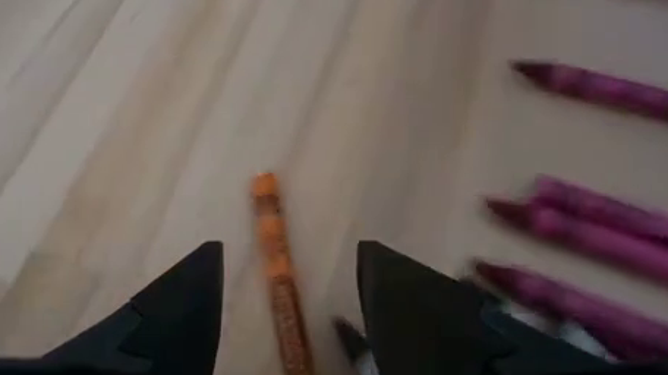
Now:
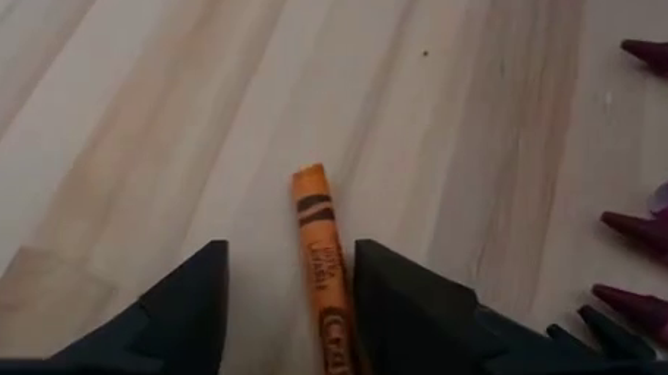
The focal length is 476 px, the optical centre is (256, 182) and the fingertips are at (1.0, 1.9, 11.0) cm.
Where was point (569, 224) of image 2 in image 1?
[460, 208]
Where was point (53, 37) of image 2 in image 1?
[56, 89]
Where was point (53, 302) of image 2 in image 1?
[54, 291]
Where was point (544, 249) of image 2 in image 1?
[439, 229]
